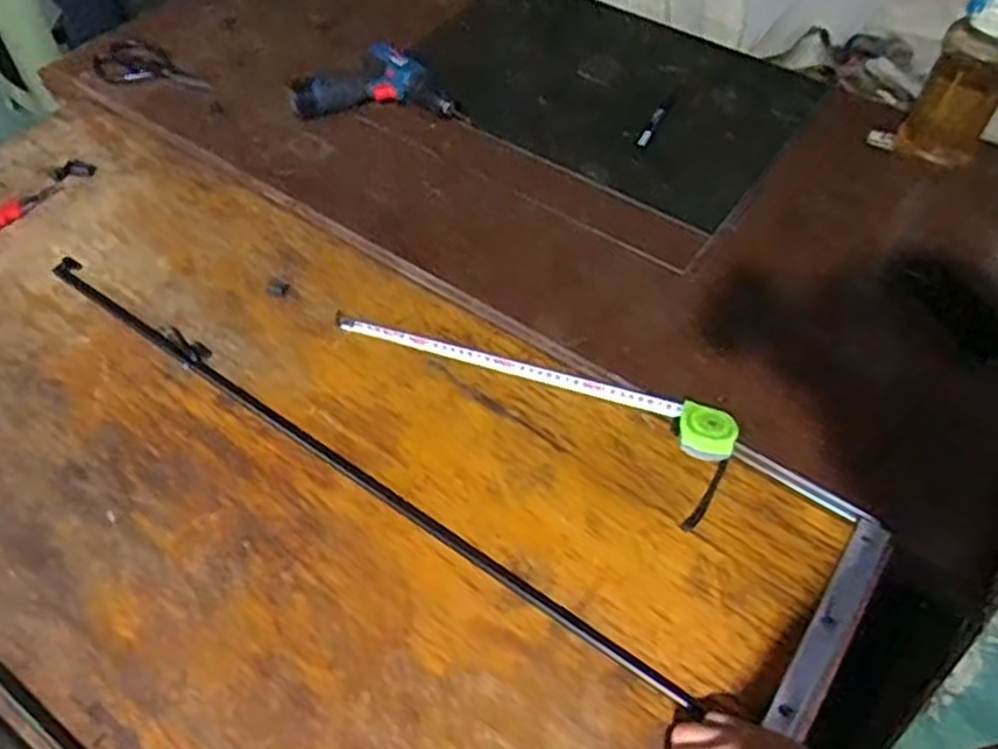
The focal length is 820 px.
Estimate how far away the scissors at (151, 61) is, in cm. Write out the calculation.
Edge pixels: (96, 74), (204, 80)
Physical size parallel to the image plane ≈ 16.0 cm
Apparent size = √((204 − 96)² + (80 − 74)²) = 108 px
Depth = focal length × physical size ÷ apparent size = 820 × 16.0 ÷ 108 = 121.5 cm
